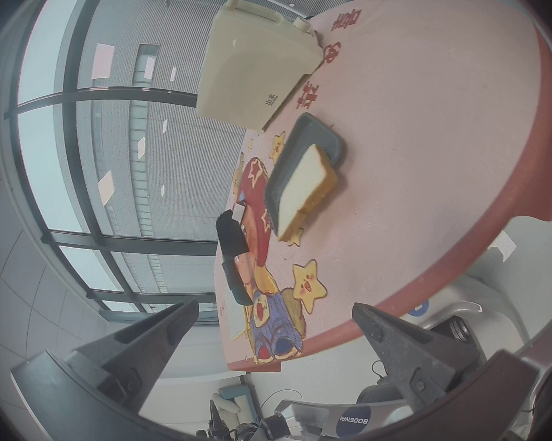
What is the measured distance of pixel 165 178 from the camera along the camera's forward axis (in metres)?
1.19

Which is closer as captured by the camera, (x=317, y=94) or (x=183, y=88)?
(x=317, y=94)

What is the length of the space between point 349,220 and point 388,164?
60 mm

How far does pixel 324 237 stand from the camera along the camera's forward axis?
17.4 cm

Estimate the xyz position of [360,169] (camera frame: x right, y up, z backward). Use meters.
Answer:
(0.078, 0.048, -0.139)

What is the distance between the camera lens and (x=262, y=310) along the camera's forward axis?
0.988 feet

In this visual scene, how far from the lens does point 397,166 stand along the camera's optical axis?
0.348 ft

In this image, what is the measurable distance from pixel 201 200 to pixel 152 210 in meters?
0.49

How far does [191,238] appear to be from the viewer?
1.73 metres

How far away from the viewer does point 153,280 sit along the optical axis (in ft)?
6.54

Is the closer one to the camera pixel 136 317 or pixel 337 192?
pixel 337 192

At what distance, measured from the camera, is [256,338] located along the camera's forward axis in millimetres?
321

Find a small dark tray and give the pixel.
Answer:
(309, 148)

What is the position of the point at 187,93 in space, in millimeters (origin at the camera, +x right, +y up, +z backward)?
(-558, 807, -810)

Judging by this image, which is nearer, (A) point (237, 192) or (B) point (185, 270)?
(A) point (237, 192)

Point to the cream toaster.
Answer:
[256, 64]

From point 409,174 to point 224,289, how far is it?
71.4 centimetres

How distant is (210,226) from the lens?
168.5cm

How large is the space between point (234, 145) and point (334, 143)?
1198 millimetres
